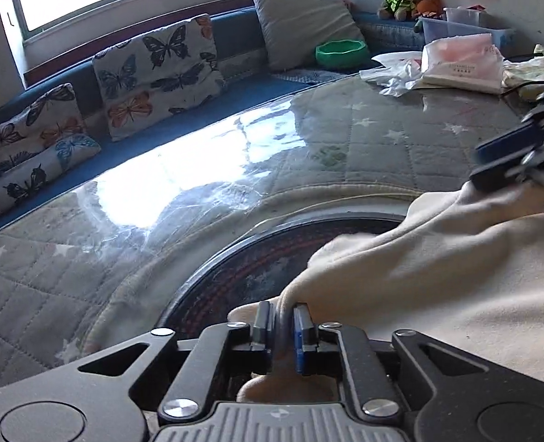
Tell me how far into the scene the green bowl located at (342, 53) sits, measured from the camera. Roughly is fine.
Its depth is about 1452 mm.
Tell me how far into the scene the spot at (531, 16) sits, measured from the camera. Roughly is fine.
Its depth is about 1043 mm.
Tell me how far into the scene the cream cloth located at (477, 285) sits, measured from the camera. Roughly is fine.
Its depth is about 154 mm.
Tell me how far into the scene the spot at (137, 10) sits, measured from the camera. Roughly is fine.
Its depth is about 1872 mm.
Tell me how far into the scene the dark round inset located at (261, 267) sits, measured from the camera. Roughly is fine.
Its depth is about 223 mm.
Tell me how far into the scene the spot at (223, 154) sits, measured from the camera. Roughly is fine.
Its depth is about 350 mm.
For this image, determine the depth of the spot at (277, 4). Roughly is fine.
It's roughly 1613 mm from the lens.
